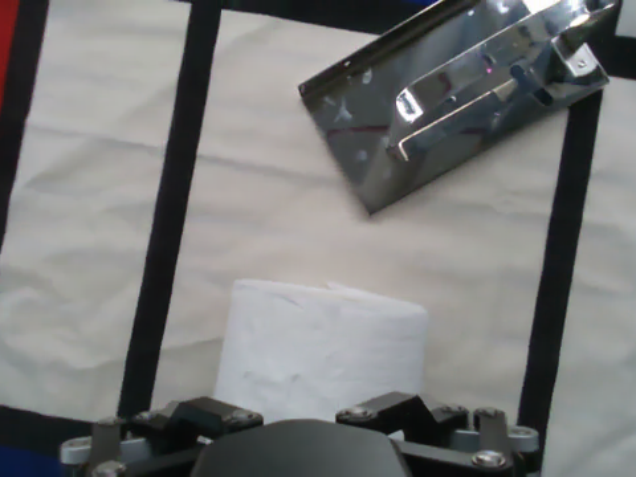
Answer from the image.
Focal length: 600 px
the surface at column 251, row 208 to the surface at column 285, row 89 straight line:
3.4 inches
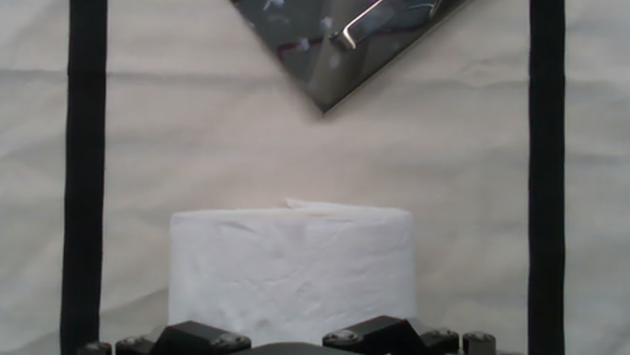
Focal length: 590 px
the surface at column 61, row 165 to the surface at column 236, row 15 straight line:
5.2 inches
